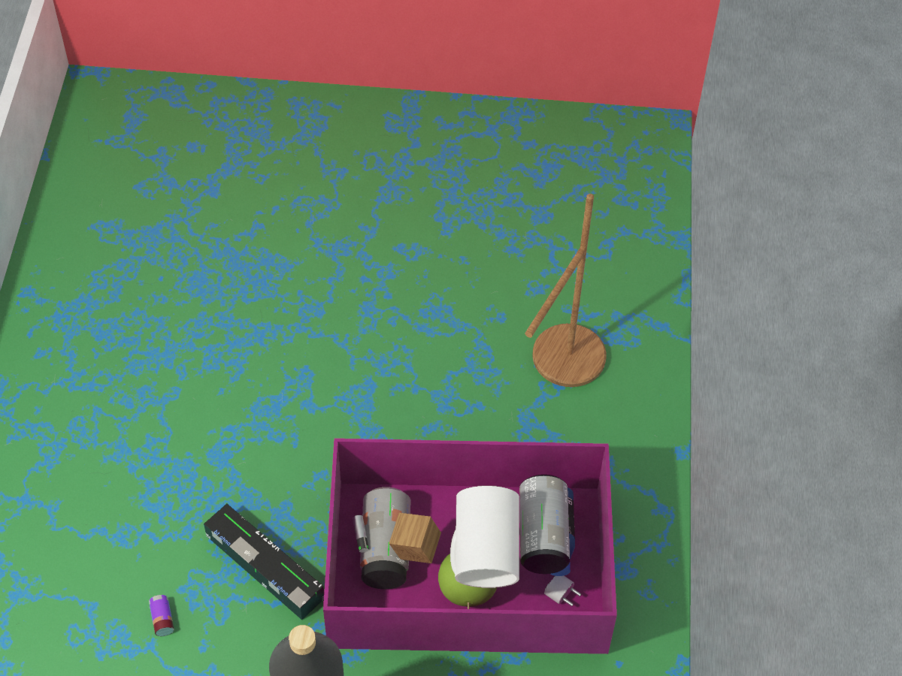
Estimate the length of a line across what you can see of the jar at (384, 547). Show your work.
Real span ≈ 14.1 cm
Edge pixels: (383, 589), (386, 487)
Span in pixels = √((386 - 383)² + (589 - 487)²) = 102 px
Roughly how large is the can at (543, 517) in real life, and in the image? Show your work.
Real span ≈ 13.3 cm
Edge pixels: (543, 474), (545, 573)
Span in pixels = √((545 - 543)² + (573 - 474)²) = 99 px
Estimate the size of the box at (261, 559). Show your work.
Real span ≈ 19.6 cm
Edge pixels: (212, 516), (315, 606)
Span in pixels = √((315 - 212)² + (606 - 516)²) = 137 px
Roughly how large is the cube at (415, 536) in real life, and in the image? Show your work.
Real span ≈ 6.4 cm
Edge pixels: (408, 560), (422, 515)
Span in pixels = √((422 - 408)² + (560 - 515)²) = 47 px
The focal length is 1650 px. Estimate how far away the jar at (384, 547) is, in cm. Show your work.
Depth = focal length × real span / span in pixels = 1650 × 14.1 / 102 = 228.1 cm
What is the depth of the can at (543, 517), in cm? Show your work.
Depth = focal length × real span / span in pixels = 1650 × 13.3 / 99 = 221.7 cm
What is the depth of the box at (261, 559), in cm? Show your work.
Depth = focal length × real span / span in pixels = 1650 × 19.6 / 137 = 236.1 cm
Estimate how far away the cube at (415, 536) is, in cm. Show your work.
Depth = focal length × real span / span in pixels = 1650 × 6.4 / 47 = 224.7 cm
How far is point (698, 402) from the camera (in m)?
3.33
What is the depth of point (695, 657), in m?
3.01
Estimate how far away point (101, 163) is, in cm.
271.2
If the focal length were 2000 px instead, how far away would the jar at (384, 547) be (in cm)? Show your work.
Depth = focal length × real span / span in pixels = 2000 × 14.1 / 102 = 276.5 cm
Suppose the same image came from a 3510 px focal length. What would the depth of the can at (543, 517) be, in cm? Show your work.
Depth = focal length × real span / span in pixels = 3510 × 13.3 / 99 = 471.5 cm
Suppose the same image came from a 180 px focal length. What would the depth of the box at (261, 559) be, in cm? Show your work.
Depth = focal length × real span / span in pixels = 180 × 19.6 / 137 = 25.8 cm
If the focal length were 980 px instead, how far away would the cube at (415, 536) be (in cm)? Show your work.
Depth = focal length × real span / span in pixels = 980 × 6.4 / 47 = 133.4 cm
